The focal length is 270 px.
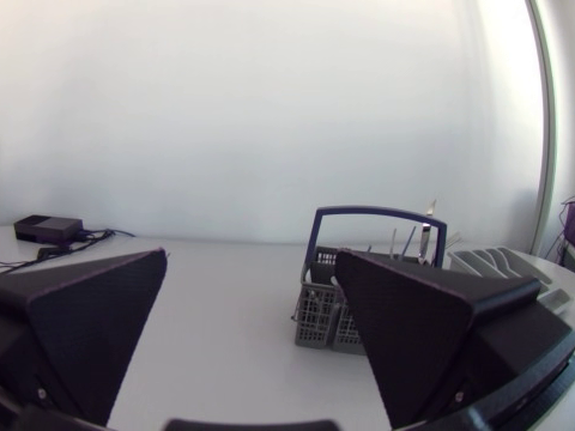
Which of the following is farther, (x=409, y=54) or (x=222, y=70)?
(x=409, y=54)

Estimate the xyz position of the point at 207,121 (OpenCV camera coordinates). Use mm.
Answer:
(-222, -267, 713)

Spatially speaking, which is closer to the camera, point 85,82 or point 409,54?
point 85,82

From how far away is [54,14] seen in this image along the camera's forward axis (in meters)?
0.497

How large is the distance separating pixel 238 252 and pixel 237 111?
15.60 inches

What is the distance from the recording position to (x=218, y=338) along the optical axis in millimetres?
396

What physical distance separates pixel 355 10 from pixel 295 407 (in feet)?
3.278

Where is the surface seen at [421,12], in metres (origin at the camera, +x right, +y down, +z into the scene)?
(0.523, -0.713, 0.696)

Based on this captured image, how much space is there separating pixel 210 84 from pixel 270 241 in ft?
1.646

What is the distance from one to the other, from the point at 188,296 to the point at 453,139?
973mm

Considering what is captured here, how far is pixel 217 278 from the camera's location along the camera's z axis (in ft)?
1.926

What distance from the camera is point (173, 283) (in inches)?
21.12

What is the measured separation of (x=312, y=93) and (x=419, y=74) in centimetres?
40.5

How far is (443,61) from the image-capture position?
0.755m

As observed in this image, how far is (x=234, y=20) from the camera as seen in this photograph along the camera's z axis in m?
0.641

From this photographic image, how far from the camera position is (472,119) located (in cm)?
82.6

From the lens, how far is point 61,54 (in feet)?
1.834

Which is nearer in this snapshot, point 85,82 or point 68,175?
point 85,82

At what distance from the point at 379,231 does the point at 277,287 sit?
17.95 inches

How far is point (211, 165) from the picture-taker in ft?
2.456

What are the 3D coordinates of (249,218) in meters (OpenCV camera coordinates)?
(-0.112, 0.009, 0.804)
